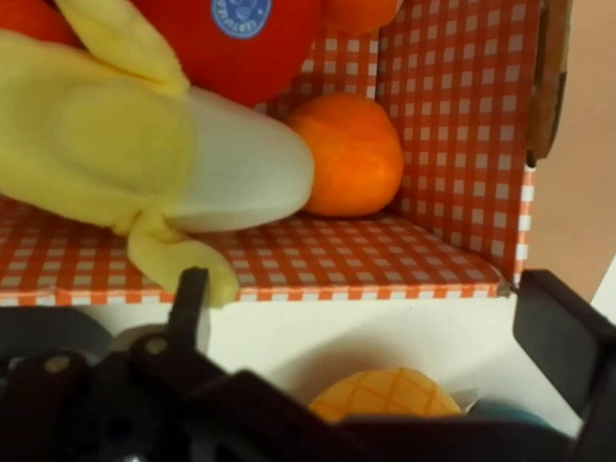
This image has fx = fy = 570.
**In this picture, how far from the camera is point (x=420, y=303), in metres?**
0.347 m

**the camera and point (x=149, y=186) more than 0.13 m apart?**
yes

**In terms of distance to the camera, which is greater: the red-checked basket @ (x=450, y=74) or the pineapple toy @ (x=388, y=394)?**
the pineapple toy

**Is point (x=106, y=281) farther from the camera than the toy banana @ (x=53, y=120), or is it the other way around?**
point (x=106, y=281)

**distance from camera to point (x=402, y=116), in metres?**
0.261 m

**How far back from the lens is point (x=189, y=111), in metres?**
0.176 m

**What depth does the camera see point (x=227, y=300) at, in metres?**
0.167 m

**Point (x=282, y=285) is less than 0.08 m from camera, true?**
no

